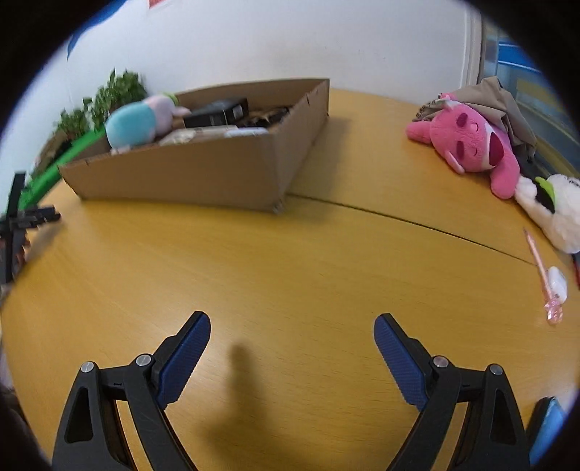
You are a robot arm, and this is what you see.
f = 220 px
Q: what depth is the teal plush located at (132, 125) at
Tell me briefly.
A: 28.2 cm or so.
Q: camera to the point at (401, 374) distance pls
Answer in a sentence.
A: It's about 7.2 cm away.
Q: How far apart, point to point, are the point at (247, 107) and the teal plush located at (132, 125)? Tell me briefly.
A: About 22.6 cm, straight-line.
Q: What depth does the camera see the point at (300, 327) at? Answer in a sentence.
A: I'd say 12.7 cm.
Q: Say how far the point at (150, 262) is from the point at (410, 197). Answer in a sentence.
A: It comes to 25.5 cm.
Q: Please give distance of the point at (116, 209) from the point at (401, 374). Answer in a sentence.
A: They're about 31.8 cm apart.
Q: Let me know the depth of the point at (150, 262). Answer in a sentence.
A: The depth is 16.0 cm.
